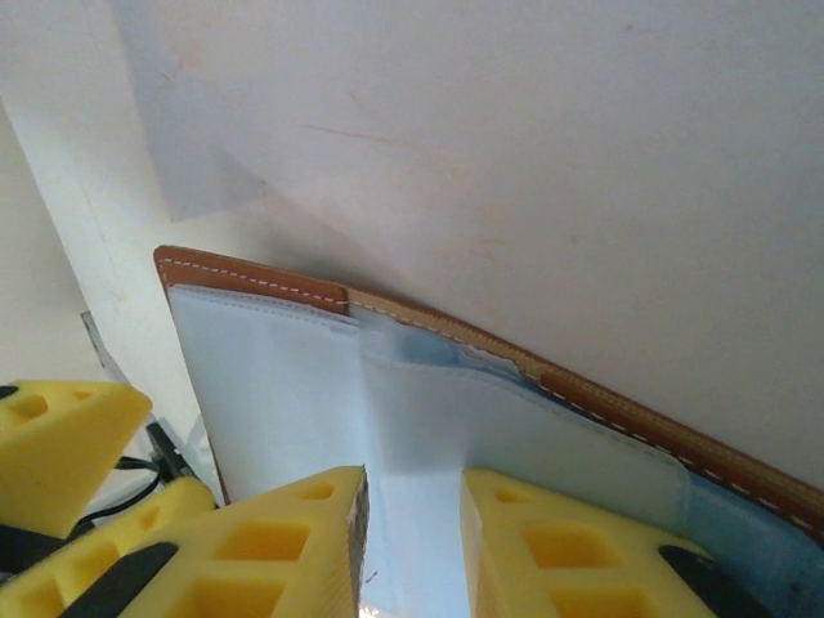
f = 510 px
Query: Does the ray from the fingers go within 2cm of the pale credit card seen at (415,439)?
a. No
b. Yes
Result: b
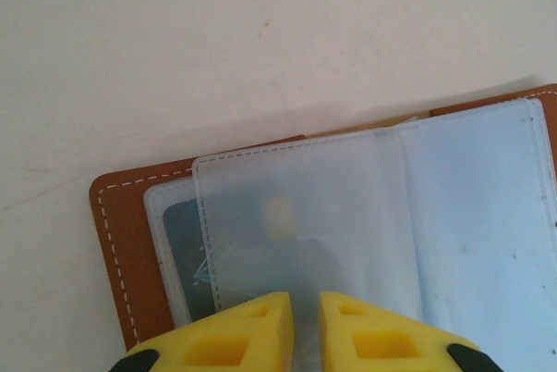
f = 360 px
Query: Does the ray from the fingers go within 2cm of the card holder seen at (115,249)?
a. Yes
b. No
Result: b
